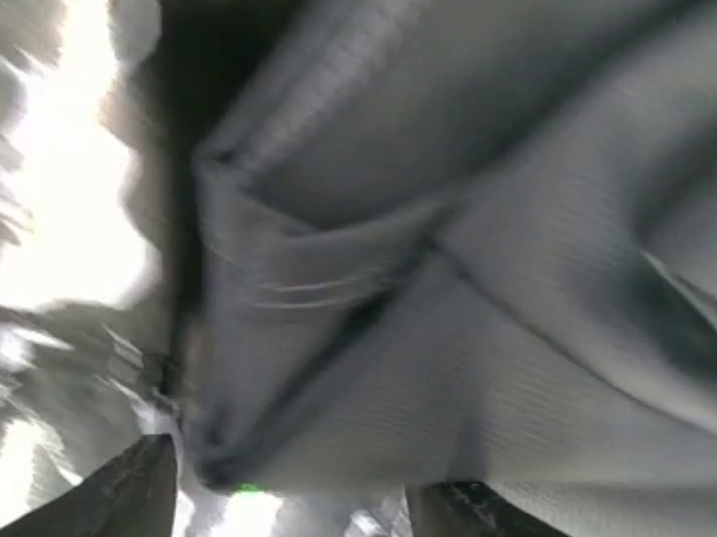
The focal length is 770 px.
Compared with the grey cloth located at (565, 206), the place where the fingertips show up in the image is lower.
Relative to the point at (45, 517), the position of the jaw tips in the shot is higher.
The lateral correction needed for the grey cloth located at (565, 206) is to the right.
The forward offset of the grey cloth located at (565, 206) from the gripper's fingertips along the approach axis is 1.1cm.
